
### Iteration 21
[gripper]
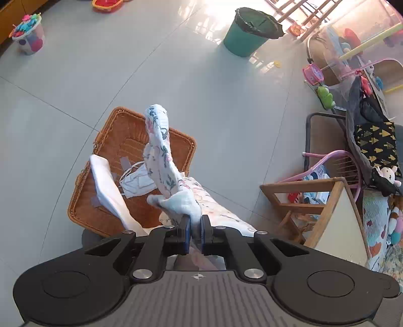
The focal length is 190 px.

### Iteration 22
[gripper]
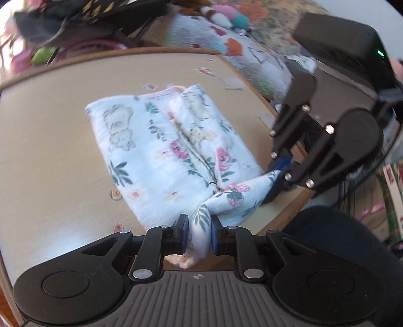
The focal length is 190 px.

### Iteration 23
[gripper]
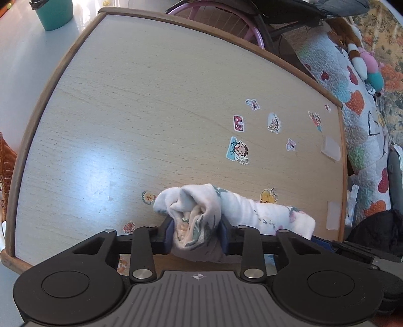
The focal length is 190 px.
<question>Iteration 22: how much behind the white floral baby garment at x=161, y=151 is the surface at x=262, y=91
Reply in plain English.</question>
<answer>That's about 590 mm.</answer>
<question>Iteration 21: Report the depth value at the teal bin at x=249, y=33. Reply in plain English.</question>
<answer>Depth: 755 mm.</answer>
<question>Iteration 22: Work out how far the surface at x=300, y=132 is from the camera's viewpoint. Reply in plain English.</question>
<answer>Its depth is about 186 mm.</answer>
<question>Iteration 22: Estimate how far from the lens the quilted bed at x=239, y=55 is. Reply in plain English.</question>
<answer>It's roughly 731 mm from the lens.</answer>
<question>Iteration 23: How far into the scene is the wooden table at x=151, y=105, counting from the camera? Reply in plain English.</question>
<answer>That's 198 mm.</answer>
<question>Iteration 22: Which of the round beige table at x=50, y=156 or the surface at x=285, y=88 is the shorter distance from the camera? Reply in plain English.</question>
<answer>The round beige table at x=50, y=156 is nearer.</answer>
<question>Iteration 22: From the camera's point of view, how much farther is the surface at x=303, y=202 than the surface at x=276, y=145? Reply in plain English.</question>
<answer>It's 65 mm farther away.</answer>
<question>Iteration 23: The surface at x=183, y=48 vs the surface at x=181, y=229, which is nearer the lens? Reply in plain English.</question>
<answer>Should be the surface at x=181, y=229.</answer>
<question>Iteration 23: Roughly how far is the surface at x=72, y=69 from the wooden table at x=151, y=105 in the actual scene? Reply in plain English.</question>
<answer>Roughly 127 mm.</answer>
